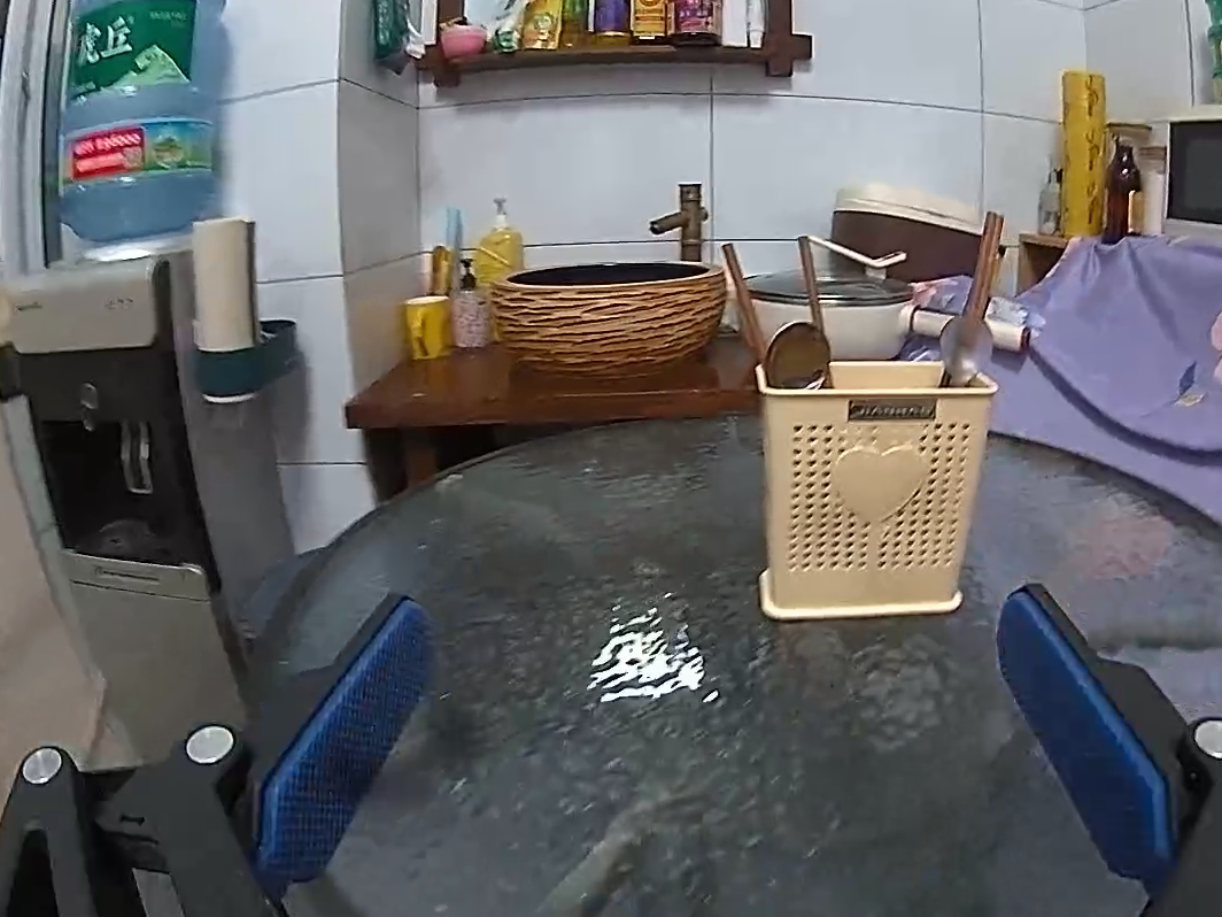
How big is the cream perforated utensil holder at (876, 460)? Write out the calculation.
True span ≈ 17.0 cm
Opposite edges: (877, 364), (879, 614)
Span in pixels = √((879 - 877)² + (614 - 364)²) = 250 px
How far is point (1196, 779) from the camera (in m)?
0.061
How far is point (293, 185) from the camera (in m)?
0.911
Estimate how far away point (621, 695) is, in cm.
37.7
